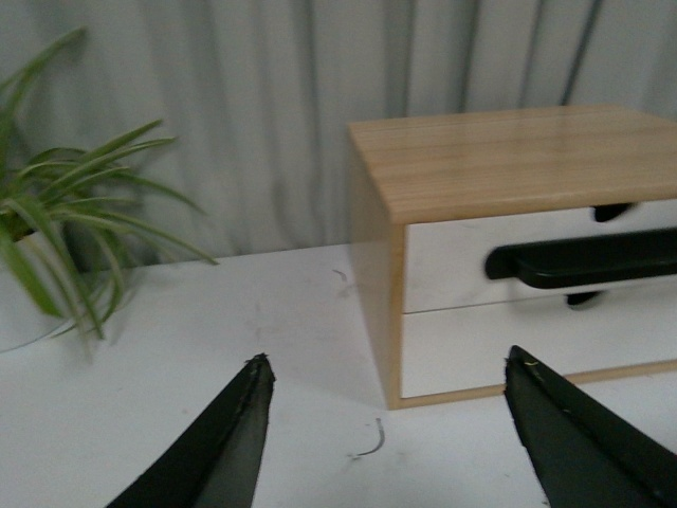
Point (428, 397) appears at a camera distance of 39.9 cm.
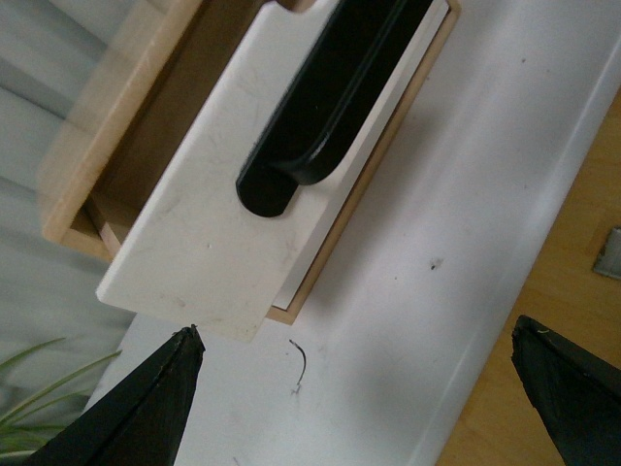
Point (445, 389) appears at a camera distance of 24.6 cm.
